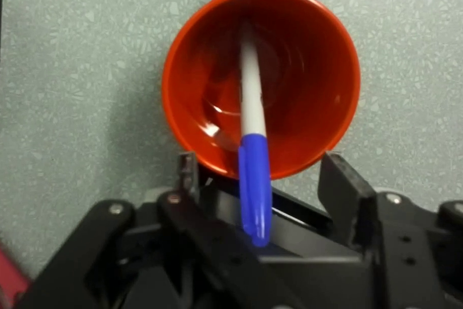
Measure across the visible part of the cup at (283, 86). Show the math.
True size: about 8.6 cm
Endpoints: (203, 6), (338, 141)
Apparent size = sqrt((338 - 203)^2 + (141 - 6)^2) = 191 px
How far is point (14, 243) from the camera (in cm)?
29.2
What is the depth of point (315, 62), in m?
0.197
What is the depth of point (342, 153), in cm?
26.1
